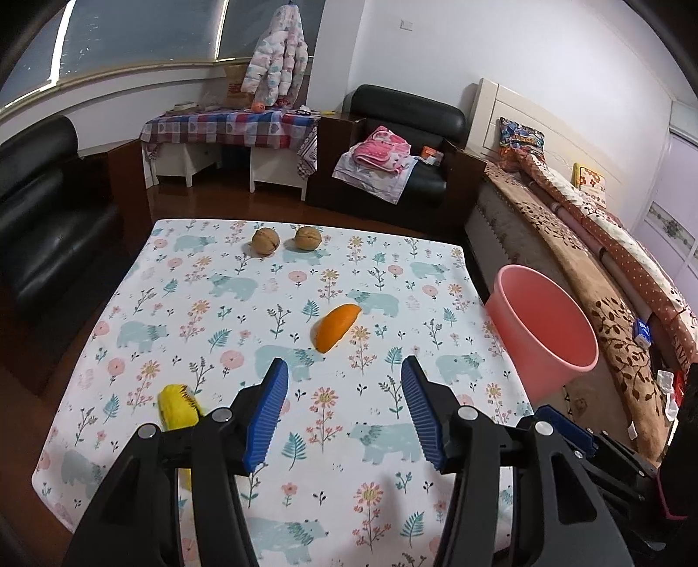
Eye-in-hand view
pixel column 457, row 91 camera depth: 142.8 cm
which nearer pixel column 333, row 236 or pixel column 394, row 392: Pixel column 394, row 392
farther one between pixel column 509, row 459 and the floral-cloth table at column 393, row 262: The floral-cloth table at column 393, row 262
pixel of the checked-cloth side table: column 227, row 131
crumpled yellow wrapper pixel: column 177, row 408
